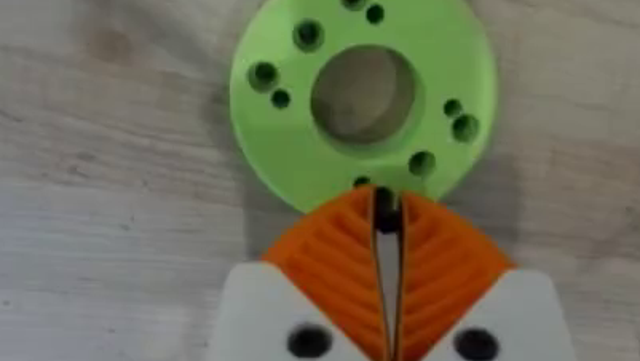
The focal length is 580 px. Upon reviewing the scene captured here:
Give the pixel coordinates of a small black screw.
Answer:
(383, 205)

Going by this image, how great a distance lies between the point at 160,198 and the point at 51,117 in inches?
1.74

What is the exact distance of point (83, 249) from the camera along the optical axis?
8.78 inches

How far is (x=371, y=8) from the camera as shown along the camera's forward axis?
0.642 feet

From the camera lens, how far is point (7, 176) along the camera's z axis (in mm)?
212

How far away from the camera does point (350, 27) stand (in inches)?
7.92

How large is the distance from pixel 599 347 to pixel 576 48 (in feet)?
0.45

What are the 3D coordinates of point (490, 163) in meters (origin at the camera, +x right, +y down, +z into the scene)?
(0.066, -0.007, 0.220)

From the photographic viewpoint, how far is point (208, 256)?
227 mm

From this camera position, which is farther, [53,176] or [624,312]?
[624,312]

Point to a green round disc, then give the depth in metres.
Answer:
(363, 83), 0.206 metres

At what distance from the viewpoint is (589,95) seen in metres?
0.21

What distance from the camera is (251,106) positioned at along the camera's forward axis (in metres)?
0.20

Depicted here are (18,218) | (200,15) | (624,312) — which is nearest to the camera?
(200,15)

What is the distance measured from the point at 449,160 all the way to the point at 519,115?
1.31 inches

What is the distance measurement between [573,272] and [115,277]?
184mm

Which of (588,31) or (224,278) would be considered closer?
(588,31)

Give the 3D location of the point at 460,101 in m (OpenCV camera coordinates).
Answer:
(0.050, -0.028, 0.206)

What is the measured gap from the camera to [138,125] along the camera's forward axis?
0.21 m
